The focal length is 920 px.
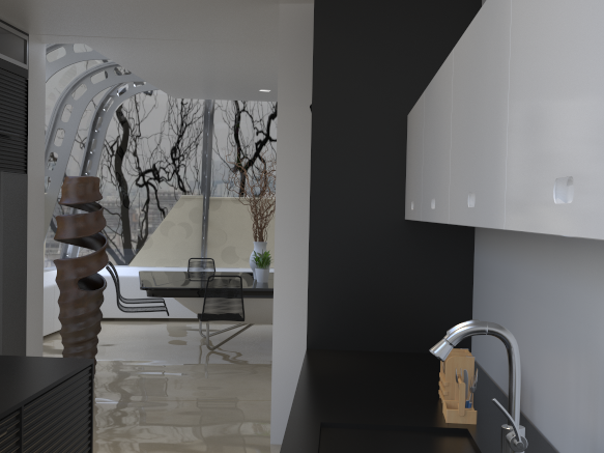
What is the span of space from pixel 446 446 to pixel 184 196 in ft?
33.3

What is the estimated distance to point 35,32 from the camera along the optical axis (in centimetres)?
707

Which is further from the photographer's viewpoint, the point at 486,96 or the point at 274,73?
the point at 274,73

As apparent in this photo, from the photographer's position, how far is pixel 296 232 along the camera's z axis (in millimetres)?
6059

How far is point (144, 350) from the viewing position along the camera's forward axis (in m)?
9.90

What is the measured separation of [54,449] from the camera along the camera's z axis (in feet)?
11.8

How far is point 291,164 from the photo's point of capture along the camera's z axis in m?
6.05

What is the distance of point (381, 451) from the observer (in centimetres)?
275

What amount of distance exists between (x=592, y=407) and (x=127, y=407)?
515 cm

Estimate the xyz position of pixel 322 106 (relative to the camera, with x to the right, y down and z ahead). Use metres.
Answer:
(0.10, -0.60, 4.62)

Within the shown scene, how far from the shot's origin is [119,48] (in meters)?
7.73

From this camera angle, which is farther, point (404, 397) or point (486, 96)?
point (404, 397)

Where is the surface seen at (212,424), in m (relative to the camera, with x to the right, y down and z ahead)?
(-0.64, 1.43, 6.58)

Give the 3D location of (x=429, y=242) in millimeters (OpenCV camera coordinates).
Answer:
(630, 78, 4613)

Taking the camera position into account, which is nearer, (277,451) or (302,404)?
(302,404)

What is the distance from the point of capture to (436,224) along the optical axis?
15.1ft

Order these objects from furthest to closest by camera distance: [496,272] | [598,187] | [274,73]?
[274,73] > [496,272] > [598,187]

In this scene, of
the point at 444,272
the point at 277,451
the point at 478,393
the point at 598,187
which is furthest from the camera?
the point at 277,451

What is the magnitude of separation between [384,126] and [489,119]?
2.59 meters

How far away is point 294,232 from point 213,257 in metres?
7.13

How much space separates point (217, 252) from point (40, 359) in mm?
8968

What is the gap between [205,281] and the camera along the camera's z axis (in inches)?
398

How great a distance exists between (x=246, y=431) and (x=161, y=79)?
447 cm
